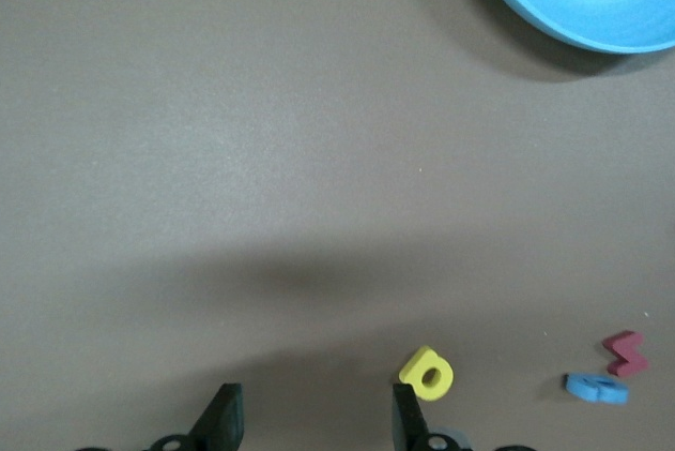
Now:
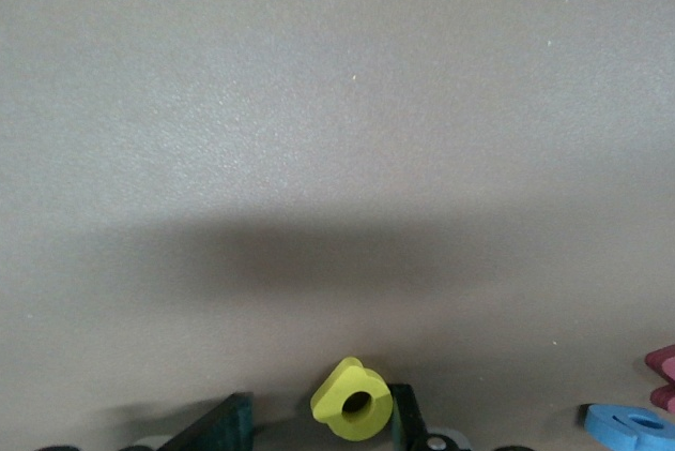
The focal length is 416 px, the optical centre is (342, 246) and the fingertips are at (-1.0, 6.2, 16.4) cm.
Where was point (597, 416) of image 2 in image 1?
[573, 379]
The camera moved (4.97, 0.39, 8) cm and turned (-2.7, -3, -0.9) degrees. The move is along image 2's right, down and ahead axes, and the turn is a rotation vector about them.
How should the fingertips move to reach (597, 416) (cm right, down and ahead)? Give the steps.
Match in image 1: (573, 379)
Lens distortion: small
Corrected for the turn = (573, 379) rotated by (2.7, 3, 0.9) degrees = (597, 365)
Disparity in y = 365 − 416 = -51 px
Pixels from centre = 365 − 246 = 119 px
Depth = (focal length × move down − pixels from centre × move ahead) / disparity = (416 × 0.39 − 119 × 8) / (-51) = (162.24 − 952) / (-51) = -789.76 / (-51) = 15.5 cm
Right of the camera = (x − centre x) × depth / focal length = (597 − 342) × 15.5 / 416 = 9.5 cm
Down from the camera = (y − centre y) × depth / focal length = (416 − 246) × 15.5 / 416 = 6.3 cm
From the fingertips = (right, down, depth) − fingertips = (9.5, 6.3, 15.5) − (-1.0, 6.2, 16.4) = (10.5, 0.1, -0.9) cm
Would the fingertips close on that exact spot? no
